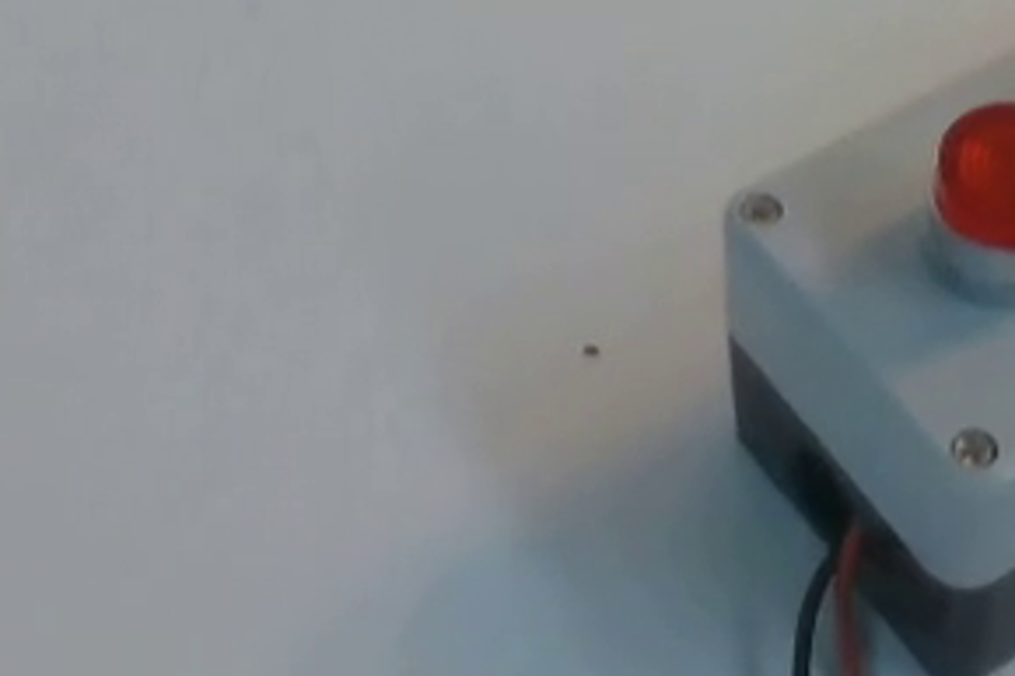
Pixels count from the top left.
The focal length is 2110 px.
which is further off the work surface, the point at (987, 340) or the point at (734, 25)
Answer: point at (987, 340)
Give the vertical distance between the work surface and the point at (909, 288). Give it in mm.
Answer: 68
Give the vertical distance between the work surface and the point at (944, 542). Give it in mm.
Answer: 48
